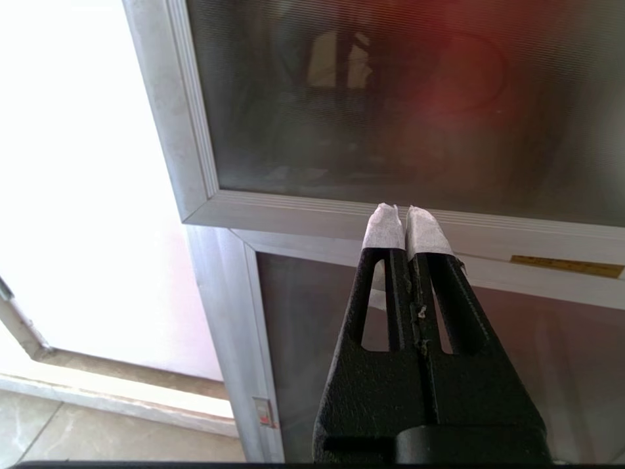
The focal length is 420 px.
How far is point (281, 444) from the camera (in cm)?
72.1
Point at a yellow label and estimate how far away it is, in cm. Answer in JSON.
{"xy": [568, 266], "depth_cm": 38.7}
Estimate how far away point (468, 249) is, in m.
0.40
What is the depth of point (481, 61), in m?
0.30
